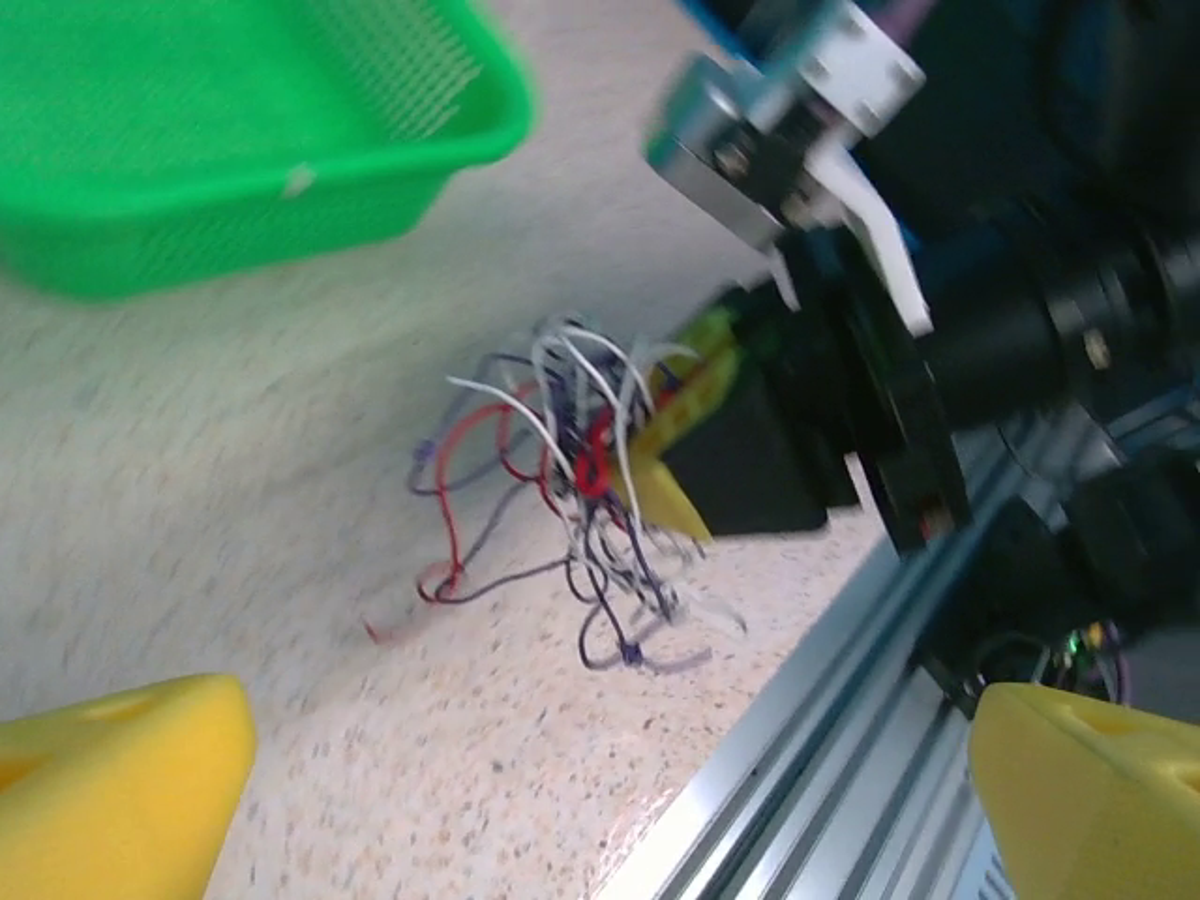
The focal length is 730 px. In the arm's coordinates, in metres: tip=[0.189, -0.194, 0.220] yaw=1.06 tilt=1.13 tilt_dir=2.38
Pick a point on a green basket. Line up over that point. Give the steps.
Green basket: pixel (190, 139)
Going straight down, the gripper lands at: (326, 851)
Offset right in the picture ≈ -0.135 m
Offset up in the picture ≈ 0.308 m
Picture right, in the arm's axes = (cos(yaw), sin(yaw)) = (cos(1.06), sin(1.06)) = (0.489, 0.872)
Picture up, in the arm's axes = (-sin(yaw), cos(yaw)) = (-0.872, 0.489)
Move = offset right · picture right + offset up · picture up = -0.135 · (0.489, 0.872) + 0.308 · (-0.872, 0.489) = (-0.335, 0.033) m
Goal = tip + move = (0.189, -0.194) + (-0.335, 0.033) = (-0.146, -0.161) m
Length of the move = √((-0.335)² + 0.033²) = 0.337 m
Lined up before the move (within 0.02 m)? 0.337 ≥ 0.02, so no
